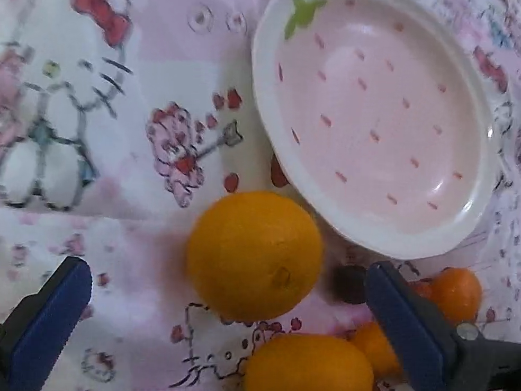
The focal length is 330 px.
The orange at [255, 248] measures 5.9 cm across.
Between the orange at [255, 248] and the pink strawberry-pattern plate, the one more in the foreground is the orange.
